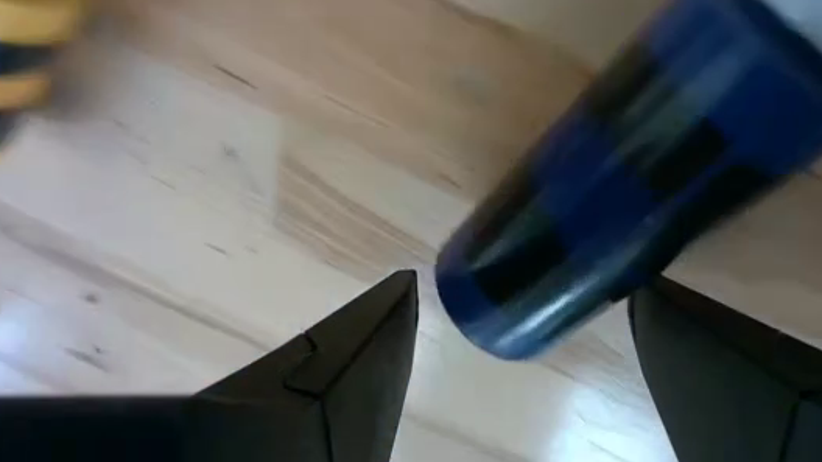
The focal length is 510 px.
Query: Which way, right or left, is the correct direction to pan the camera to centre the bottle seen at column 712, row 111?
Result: right
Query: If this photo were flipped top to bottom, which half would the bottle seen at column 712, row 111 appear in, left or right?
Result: right
